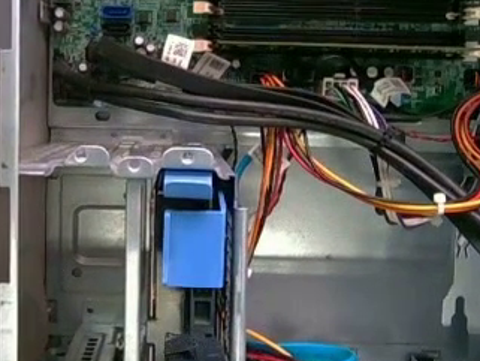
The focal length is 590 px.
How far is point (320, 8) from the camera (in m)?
0.329
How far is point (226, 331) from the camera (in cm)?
21.5
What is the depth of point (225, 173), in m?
0.208
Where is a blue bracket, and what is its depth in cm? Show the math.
Position in the image: (193, 232)
Endpoints: (195, 171), (195, 288)
Size in the image = 288 - 171 = 117 px
True size: about 4.0 cm
Depth = focal length * true size / size in the image = 590 * 4.0 / 117 = 20.2 cm
